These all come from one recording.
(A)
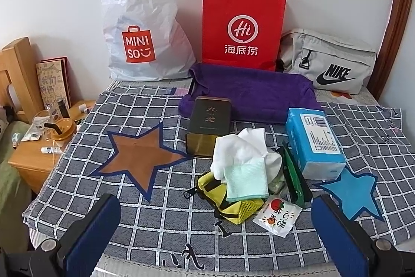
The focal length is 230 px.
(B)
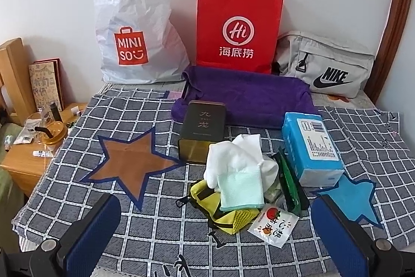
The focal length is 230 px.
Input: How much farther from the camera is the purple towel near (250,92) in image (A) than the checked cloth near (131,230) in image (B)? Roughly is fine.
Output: 310 mm.
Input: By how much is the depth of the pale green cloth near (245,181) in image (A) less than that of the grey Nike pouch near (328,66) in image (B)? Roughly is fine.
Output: 279 mm.
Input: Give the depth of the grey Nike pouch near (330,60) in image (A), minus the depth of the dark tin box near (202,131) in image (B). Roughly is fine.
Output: 219 mm.
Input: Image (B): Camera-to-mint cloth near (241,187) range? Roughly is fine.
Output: Approx. 321 mm.
